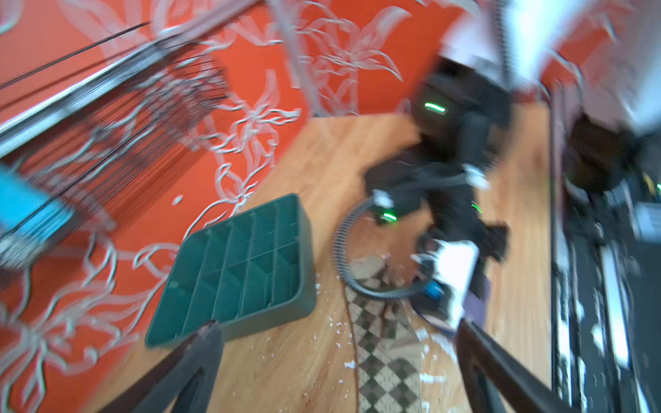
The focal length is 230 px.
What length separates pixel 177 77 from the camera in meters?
0.55

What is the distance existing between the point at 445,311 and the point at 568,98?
0.59m

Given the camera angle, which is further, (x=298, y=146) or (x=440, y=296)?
(x=298, y=146)

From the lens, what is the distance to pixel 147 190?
0.53m

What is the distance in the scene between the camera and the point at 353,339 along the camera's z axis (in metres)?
0.37

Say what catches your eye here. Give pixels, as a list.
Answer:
- wire basket (107, 107)

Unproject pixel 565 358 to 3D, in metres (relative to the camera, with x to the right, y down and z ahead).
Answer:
(0.278, 0.179, 0.278)

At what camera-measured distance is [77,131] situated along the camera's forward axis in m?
0.43

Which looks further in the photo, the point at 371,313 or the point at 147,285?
the point at 147,285

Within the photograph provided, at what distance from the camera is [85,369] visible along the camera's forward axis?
482 millimetres

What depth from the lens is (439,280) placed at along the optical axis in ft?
0.83

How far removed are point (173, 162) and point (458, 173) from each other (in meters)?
0.62

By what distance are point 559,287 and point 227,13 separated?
0.88 meters

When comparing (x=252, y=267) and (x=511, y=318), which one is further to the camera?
(x=252, y=267)

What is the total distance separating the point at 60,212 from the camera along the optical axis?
329 mm

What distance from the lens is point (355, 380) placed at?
336 millimetres

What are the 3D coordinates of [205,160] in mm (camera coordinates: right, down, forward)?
(-353, -100, 632)

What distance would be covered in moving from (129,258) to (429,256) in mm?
628
